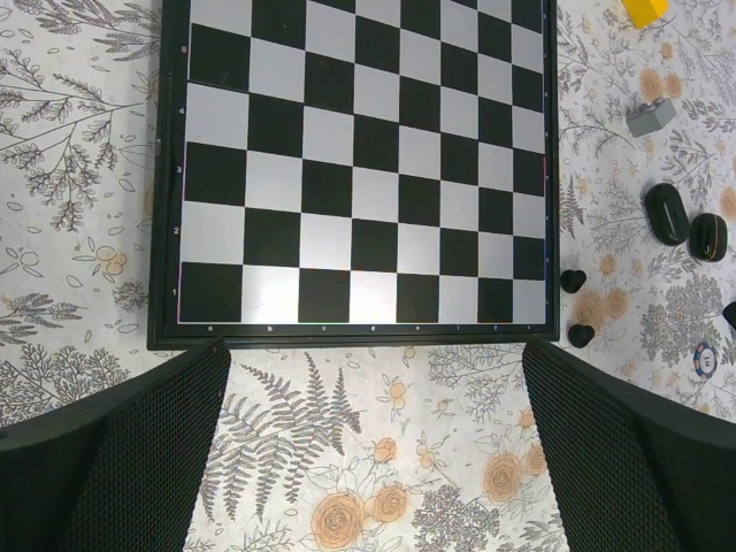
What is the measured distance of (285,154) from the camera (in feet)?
1.042

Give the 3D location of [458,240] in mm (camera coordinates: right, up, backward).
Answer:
(68, 26, -372)

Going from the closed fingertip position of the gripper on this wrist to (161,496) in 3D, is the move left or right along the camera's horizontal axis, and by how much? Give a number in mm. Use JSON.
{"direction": "left", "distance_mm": 46}

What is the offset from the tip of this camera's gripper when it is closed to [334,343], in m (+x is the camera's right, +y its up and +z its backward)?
(-0.025, -0.024, -0.176)

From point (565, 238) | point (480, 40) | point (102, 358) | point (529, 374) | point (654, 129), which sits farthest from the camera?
point (654, 129)

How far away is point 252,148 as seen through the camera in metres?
0.309

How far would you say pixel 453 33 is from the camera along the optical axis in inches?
15.08

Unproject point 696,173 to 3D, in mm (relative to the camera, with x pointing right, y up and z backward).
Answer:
(375, 118, -548)

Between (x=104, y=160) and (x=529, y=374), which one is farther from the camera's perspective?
(x=104, y=160)

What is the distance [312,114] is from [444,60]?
123 mm

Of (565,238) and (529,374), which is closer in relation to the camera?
(529,374)

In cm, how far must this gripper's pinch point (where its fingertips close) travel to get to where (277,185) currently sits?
19.2

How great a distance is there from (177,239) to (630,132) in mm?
455

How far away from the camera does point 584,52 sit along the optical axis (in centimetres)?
47.7

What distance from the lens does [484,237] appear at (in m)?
0.384

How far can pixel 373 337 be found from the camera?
13.30 inches

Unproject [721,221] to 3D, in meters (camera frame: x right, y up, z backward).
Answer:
(0.390, 0.060, -0.527)

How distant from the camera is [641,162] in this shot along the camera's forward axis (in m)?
0.505

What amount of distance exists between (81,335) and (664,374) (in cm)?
52.6

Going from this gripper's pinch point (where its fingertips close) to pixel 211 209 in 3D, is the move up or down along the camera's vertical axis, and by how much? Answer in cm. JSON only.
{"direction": "up", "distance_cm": 5.9}

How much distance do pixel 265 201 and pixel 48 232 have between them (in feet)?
0.392

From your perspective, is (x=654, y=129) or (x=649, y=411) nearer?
(x=649, y=411)

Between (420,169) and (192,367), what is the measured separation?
0.894 feet

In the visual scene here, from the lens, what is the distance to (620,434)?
0.088 metres

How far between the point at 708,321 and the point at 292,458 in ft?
1.611

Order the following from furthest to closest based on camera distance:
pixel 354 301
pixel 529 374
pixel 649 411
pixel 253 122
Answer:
pixel 354 301 → pixel 253 122 → pixel 529 374 → pixel 649 411

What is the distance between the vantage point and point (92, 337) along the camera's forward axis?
0.285 meters
